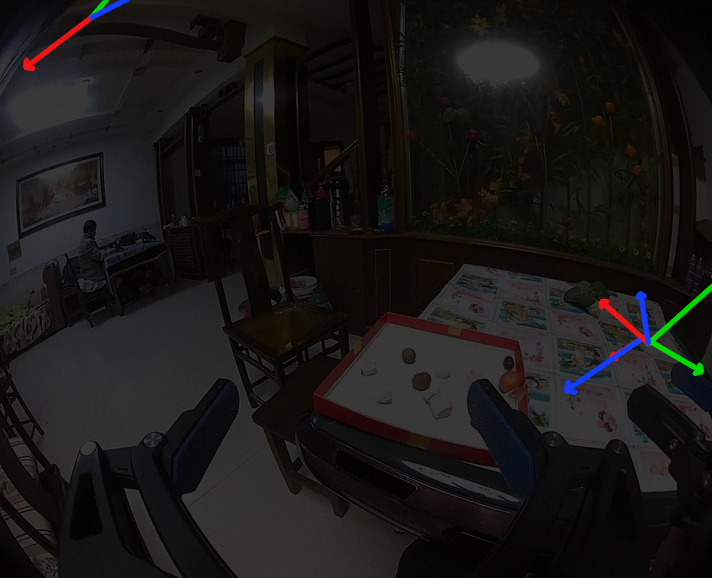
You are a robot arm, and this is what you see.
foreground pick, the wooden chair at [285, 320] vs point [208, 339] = wooden chair at [285, 320]
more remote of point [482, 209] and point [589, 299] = point [482, 209]
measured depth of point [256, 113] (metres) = 1.85
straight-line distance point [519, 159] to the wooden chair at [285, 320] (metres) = 1.50
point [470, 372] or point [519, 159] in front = point [470, 372]
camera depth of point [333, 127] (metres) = 4.86
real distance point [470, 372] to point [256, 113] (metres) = 2.48
